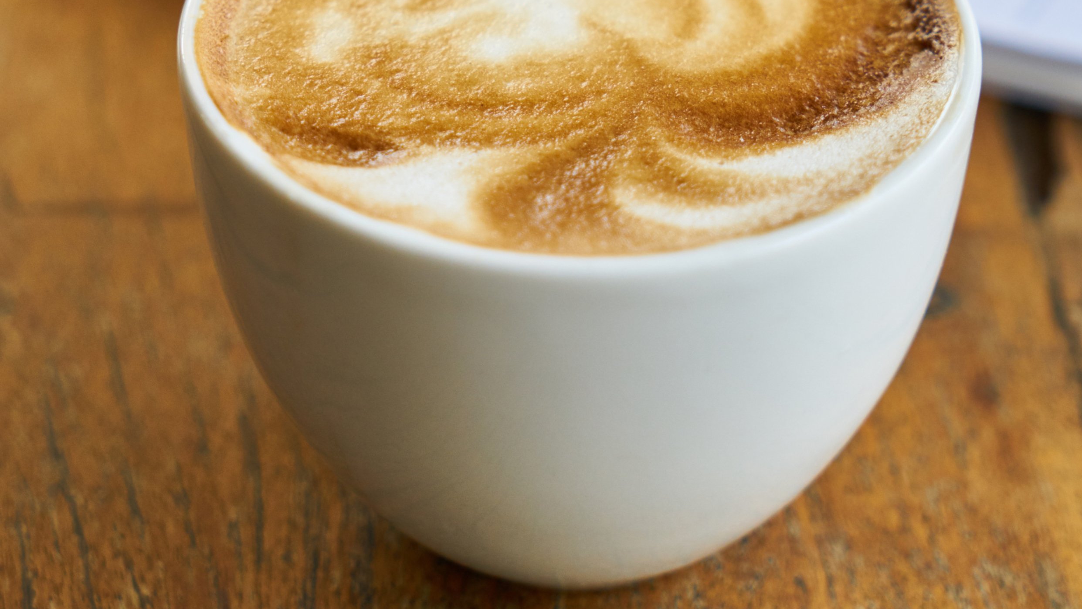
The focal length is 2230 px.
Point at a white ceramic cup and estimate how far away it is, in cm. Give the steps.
Location: (576, 340)
Edge pixels: (241, 323), (906, 345)
Apparent size = sqrt((906 - 241)**2 + (345 - 323)**2) = 665 px
Real size ~ 7.4 cm
Distance = focal length * real size / apparent size = 2230 * 7.4 / 665 = 24.8 cm
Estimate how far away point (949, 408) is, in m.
0.30
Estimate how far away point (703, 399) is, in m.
0.24
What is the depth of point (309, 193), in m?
0.24
